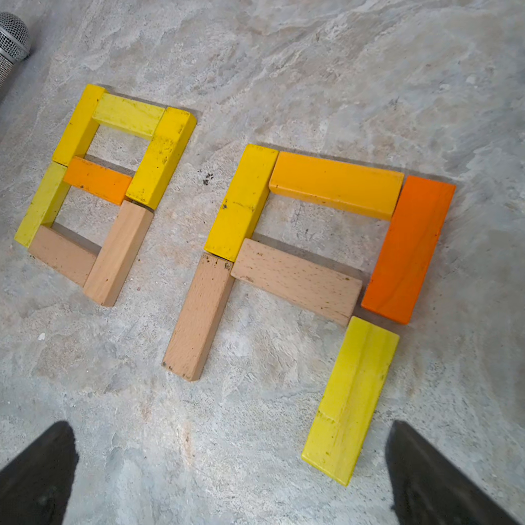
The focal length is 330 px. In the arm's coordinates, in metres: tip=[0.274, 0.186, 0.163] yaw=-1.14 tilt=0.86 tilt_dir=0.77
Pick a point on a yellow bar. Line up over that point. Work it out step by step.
Yellow bar: at (349, 399)
Where the gripper would land: (307, 396)
Offset right in the picture ≈ 0.028 m
Offset up in the picture ≈ 0.000 m
Picture right, in the arm's axes = (cos(yaw), sin(yaw)) = (cos(-1.14), sin(-1.14)) = (0.418, -0.909)
Picture up, in the arm's axes = (-sin(yaw), cos(yaw)) = (0.909, 0.418)
Move = offset right · picture right + offset up · picture up = 0.028 · (0.418, -0.909) + 0.000 · (0.909, 0.418) = (0.012, -0.025) m
Target = tip + move = (0.274, 0.186) + (0.012, -0.025) = (0.286, 0.161) m
Distance to move = √(0.012² + (-0.025)²) = 0.028 m
Lined up before the move (within 0.02 m)? 0.028 ≥ 0.02, so no
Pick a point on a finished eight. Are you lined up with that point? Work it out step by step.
Finished eight: at (98, 180)
Where the gripper would land: (307, 396)
Offset right in the picture ≈ -0.191 m
Offset up in the picture ≈ 0.183 m
Picture right, in the arm's axes = (cos(yaw), sin(yaw)) = (cos(-1.14), sin(-1.14)) = (0.418, -0.909)
Picture up, in the arm's axes = (-sin(yaw), cos(yaw)) = (0.909, 0.418)
Move = offset right · picture right + offset up · picture up = -0.191 · (0.418, -0.909) + 0.183 · (0.909, 0.418) = (0.087, 0.250) m
Target = tip + move = (0.274, 0.186) + (0.087, 0.250) = (0.361, 0.436) m
Distance to move = √(0.087² + 0.250²) = 0.265 m
Lined up (within 0.02 m)? 0.265 ≥ 0.02, so no
